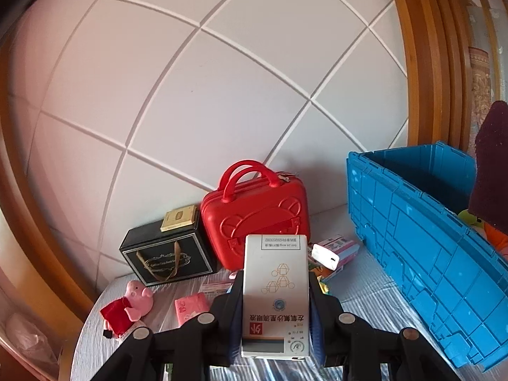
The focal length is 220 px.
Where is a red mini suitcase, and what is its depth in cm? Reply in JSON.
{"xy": [255, 216], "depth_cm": 56.4}
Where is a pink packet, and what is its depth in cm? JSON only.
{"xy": [190, 308], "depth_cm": 49.6}
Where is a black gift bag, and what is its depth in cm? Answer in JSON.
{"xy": [167, 254], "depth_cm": 57.6}
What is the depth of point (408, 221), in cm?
35.4
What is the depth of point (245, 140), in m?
0.625
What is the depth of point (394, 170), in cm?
57.7
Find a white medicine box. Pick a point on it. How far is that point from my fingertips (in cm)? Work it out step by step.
Where the fingertips would meet: at (274, 279), depth: about 13.1 cm
White medicine box: at (275, 294), depth: about 9.4 cm
Forward = object depth - fingertip depth = 9.4 - 13.1 = -3.7 cm
Right of the fingertips: about 0.1 cm
Down from the fingertips: about -0.3 cm
Straight-line distance = sqrt(forward^2 + right^2 + down^2) = sqrt((-3.7)^2 + 0.1^2 + (-0.3)^2) = 3.7 cm
